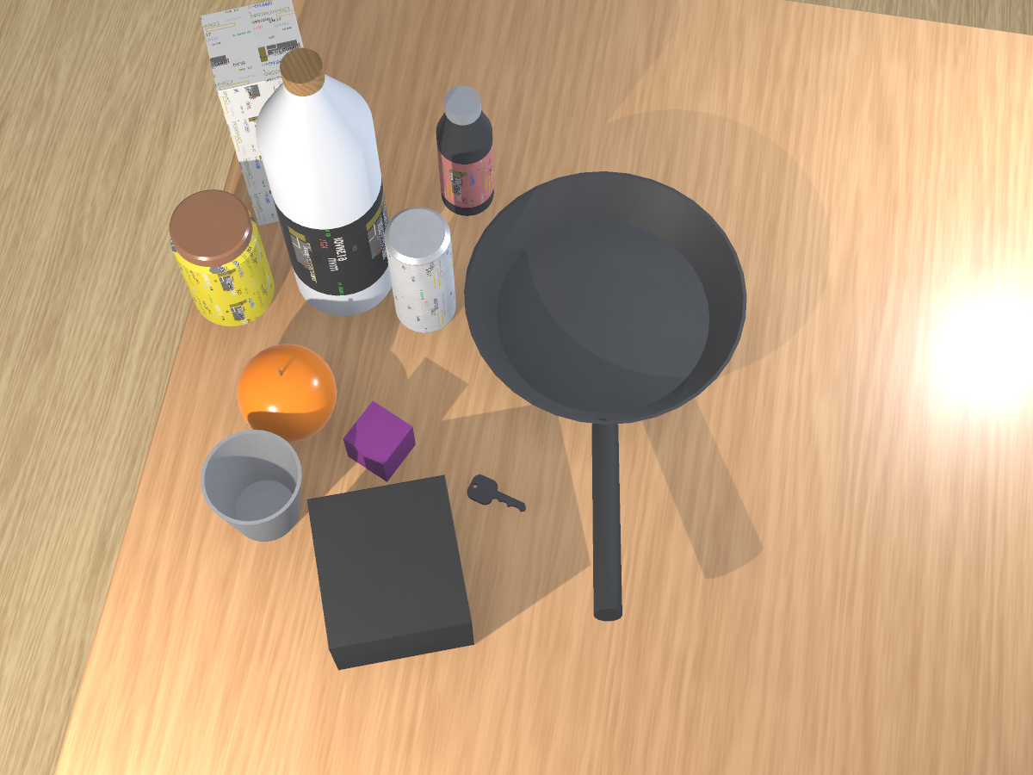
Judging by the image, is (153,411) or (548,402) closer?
(548,402)

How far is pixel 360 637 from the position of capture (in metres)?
1.171

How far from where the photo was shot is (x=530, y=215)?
1.365 meters

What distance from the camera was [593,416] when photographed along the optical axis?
1290 mm

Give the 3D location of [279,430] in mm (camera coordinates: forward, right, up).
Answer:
(1258, -193, -35)

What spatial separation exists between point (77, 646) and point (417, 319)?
789 mm

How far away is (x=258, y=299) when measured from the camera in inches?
52.19

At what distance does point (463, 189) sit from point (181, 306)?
0.797 metres

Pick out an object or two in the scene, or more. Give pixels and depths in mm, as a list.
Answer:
- can (421, 269): 1236 mm
- box (390, 573): 1191 mm

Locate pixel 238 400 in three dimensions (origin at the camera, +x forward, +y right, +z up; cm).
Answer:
(127.6, -22.9, -1.1)

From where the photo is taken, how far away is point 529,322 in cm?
134.9

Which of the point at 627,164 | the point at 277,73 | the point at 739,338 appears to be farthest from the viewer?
the point at 627,164

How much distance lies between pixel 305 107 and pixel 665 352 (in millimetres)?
401

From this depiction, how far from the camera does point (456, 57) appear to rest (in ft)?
4.802

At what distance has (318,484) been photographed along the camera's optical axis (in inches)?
50.95

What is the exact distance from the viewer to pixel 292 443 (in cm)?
130.9

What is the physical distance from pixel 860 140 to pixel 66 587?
1.088 metres

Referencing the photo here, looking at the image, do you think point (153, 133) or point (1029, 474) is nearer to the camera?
point (1029, 474)
